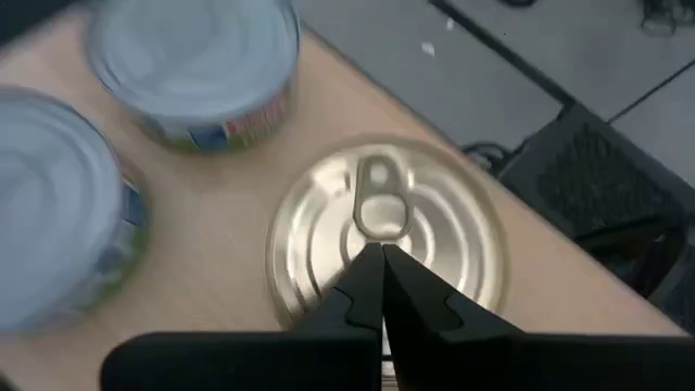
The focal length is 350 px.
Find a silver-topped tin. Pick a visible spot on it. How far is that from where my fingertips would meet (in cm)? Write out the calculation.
Where the fingertips would meet: pixel (382, 256), depth ~ 10.9 cm
Silver-topped tin: pixel (191, 58), depth ~ 14.2 cm
Ahead = object depth - fingertip depth = 14.2 - 10.9 = 3.3 cm
Right of the fingertips ~ -7.4 cm
Down from the fingertips ~ -7.5 cm
Straight-line distance = sqrt(ahead**2 + right**2 + down**2) = sqrt(3.3**2 + (-7.4)**2 + (-7.5)**2) = 11.0 cm
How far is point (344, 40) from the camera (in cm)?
133.8
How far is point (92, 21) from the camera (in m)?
0.14
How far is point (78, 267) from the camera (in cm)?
11.3
